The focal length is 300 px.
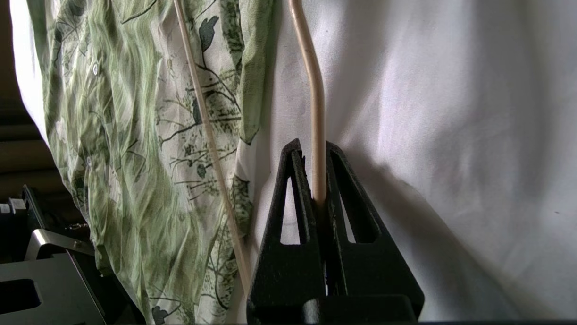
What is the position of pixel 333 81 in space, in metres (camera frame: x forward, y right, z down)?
(0.122, 0.018, -0.033)

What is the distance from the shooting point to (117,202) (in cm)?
32.7

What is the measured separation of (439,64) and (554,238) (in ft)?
0.19

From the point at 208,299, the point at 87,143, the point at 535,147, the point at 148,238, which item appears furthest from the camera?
the point at 87,143

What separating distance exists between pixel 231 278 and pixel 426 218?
0.12 metres

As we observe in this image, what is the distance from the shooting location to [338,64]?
4.73 inches

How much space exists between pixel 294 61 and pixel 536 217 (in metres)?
0.10

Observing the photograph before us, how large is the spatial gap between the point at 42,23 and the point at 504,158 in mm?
576

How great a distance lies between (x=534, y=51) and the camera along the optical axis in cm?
7.9

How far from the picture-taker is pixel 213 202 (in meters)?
0.19

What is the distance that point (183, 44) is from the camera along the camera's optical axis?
0.637 ft

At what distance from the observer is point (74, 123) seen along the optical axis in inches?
15.92

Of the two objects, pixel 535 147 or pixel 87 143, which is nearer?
pixel 535 147

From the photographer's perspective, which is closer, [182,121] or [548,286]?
[548,286]

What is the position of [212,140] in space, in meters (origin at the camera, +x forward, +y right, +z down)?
(0.186, -0.046, -0.014)

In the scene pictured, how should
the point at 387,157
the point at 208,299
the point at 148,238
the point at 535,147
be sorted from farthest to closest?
the point at 148,238 > the point at 208,299 > the point at 387,157 > the point at 535,147

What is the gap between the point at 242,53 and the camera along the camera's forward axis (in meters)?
0.16

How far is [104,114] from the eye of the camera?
1.019 ft

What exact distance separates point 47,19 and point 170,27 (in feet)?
1.19

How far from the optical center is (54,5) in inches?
15.98

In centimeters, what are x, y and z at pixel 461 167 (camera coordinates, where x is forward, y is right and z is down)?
(9.3, 5.3, 0.2)

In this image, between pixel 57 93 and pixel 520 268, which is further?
pixel 57 93

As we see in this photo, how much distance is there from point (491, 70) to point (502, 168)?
28 mm
